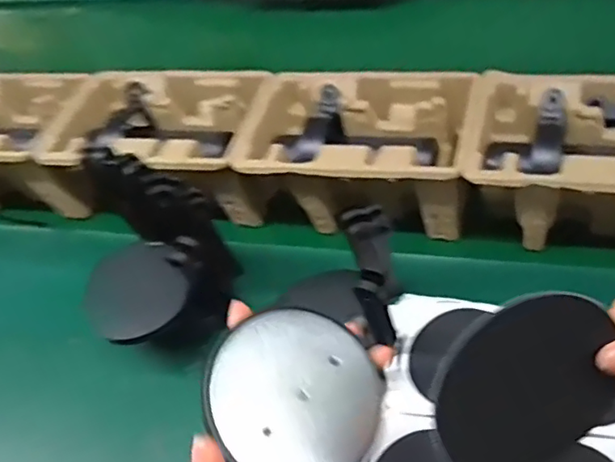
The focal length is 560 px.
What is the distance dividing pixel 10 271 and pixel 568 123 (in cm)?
63.2

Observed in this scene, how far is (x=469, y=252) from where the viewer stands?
0.56m

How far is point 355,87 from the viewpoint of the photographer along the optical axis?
24.31 inches

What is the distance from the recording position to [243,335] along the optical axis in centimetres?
30.2

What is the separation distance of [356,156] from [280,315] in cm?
26.6

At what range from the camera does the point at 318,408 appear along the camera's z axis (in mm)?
300

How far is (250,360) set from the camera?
0.30 meters

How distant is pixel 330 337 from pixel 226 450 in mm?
84

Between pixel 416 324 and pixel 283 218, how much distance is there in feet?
0.78

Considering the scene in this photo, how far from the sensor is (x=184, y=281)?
539 millimetres

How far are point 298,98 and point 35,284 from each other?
1.179 feet

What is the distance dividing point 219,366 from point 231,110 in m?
0.42

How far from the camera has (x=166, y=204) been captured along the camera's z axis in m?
0.51

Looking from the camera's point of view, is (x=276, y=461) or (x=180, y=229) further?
(x=180, y=229)

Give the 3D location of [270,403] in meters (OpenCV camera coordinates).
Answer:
(-0.018, 0.090, 0.291)

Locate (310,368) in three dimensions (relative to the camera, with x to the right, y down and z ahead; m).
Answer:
(0.003, 0.077, 0.308)

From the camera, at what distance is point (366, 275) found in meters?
0.41

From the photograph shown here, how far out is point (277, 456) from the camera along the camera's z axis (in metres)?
0.28

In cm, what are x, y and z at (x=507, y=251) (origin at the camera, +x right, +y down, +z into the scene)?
(20.5, 2.1, 55.0)
